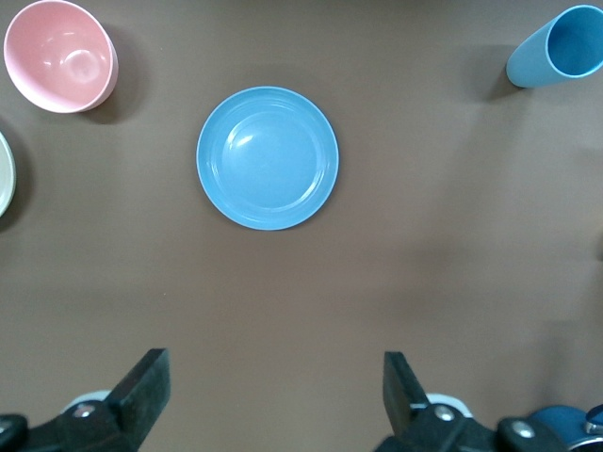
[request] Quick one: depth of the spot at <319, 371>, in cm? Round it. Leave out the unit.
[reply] 58
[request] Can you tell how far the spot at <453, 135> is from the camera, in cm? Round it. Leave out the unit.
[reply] 53
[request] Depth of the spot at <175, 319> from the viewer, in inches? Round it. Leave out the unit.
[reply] 22
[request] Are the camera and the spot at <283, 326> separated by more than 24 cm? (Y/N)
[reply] Y.
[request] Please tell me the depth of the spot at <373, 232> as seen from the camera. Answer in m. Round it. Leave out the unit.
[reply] 0.55
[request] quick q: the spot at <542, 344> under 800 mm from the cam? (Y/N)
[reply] Y.
